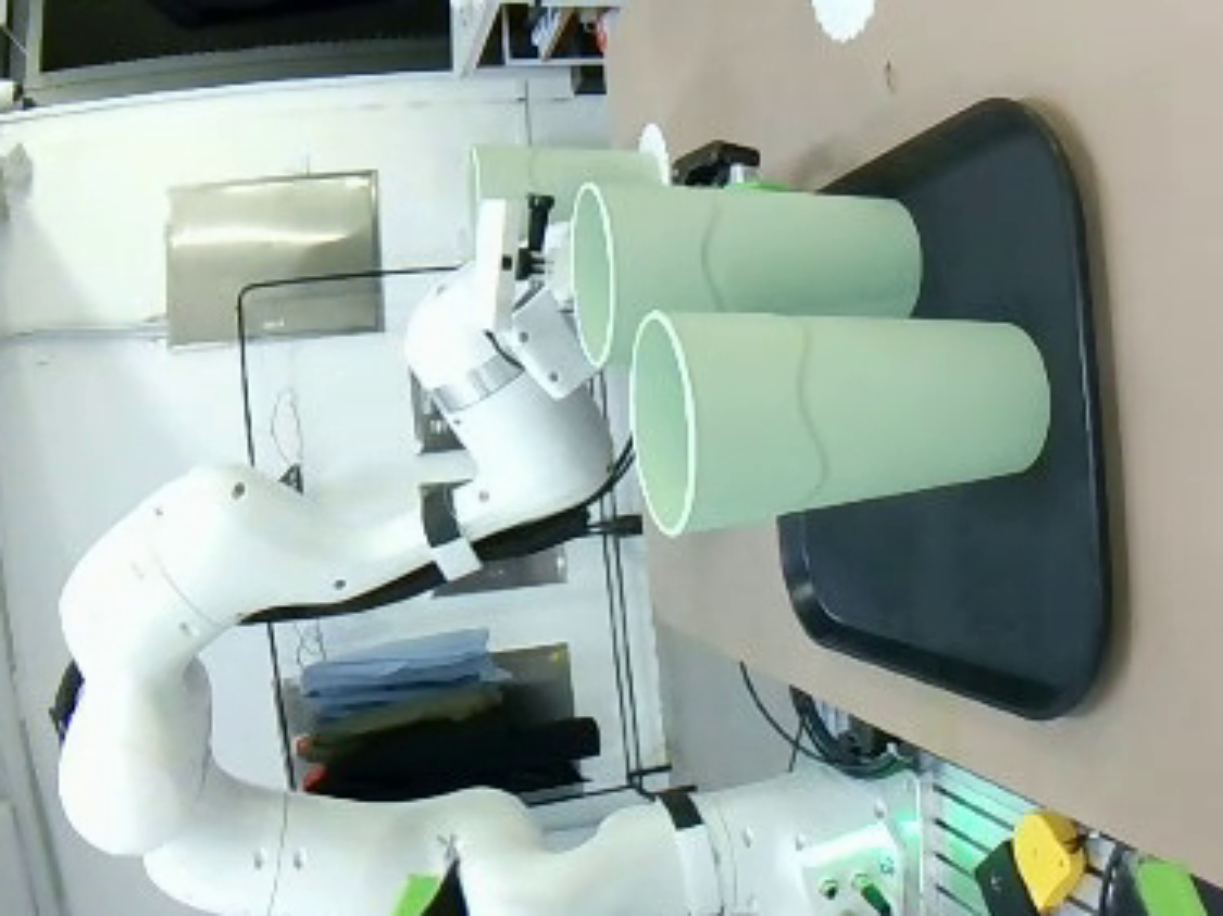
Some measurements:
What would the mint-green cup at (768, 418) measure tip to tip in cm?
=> Measured along its longest side, the mint-green cup at (768, 418) is about 17.2 centimeters.
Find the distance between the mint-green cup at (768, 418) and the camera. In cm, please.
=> From where the picture was taken, the mint-green cup at (768, 418) is about 42.5 centimeters away.
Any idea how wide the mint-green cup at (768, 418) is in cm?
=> The physical width of the mint-green cup at (768, 418) comes out to 7.2 centimeters.
